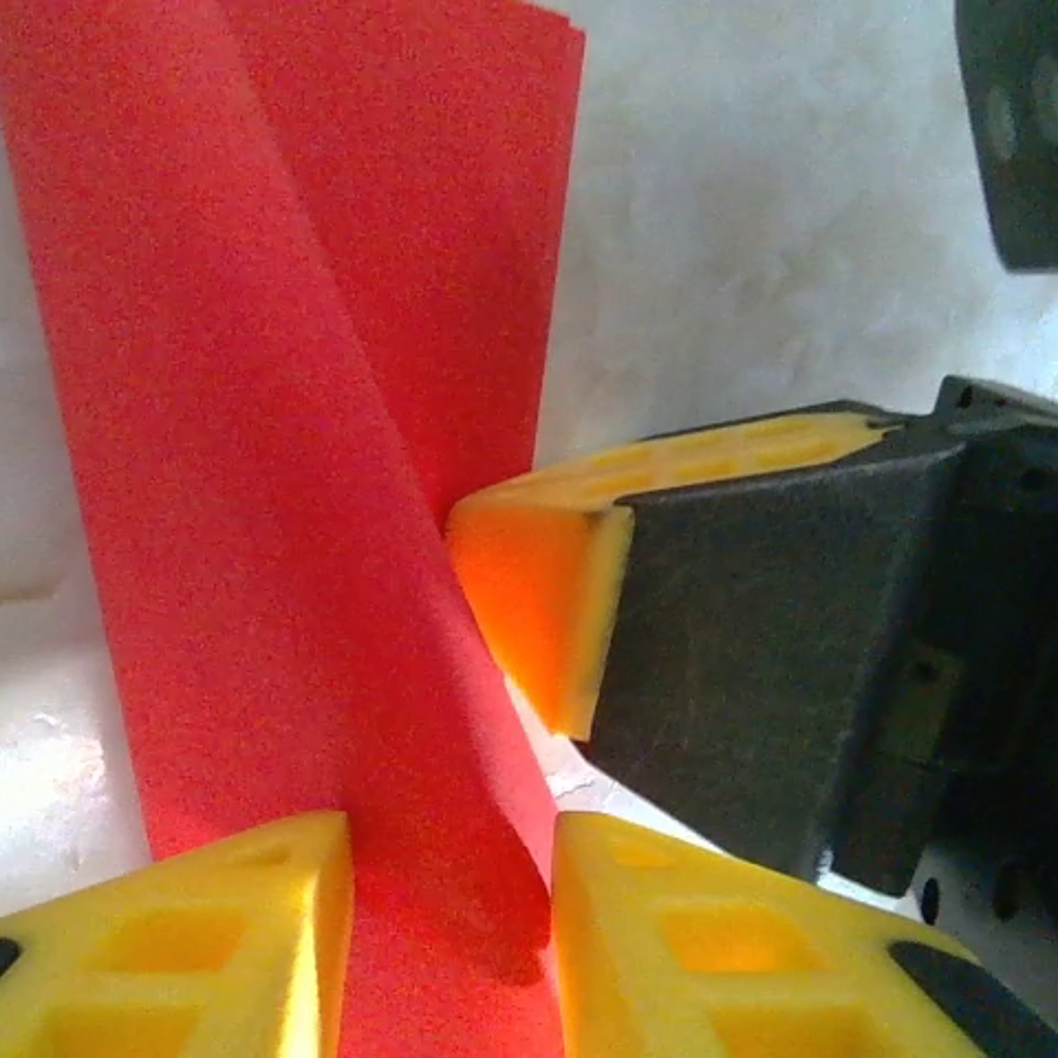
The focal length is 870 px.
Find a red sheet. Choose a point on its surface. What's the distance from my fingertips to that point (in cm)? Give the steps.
Where the fingertips would meet: at (451, 853), depth ≈ 9.4 cm
Red sheet: at (305, 666), depth ≈ 10.7 cm
Ahead = object depth - fingertip depth = 10.7 - 9.4 = 1.3 cm
Right of the fingertips ≈ -1.8 cm
Down from the fingertips ≈ -1.8 cm
Straight-line distance = √(ahead² + right² + down²) = √(1.3² + (-1.8)² + (-1.8)²) = 2.9 cm
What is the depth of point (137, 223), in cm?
9.8
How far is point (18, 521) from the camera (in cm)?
10.6
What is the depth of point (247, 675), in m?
0.109
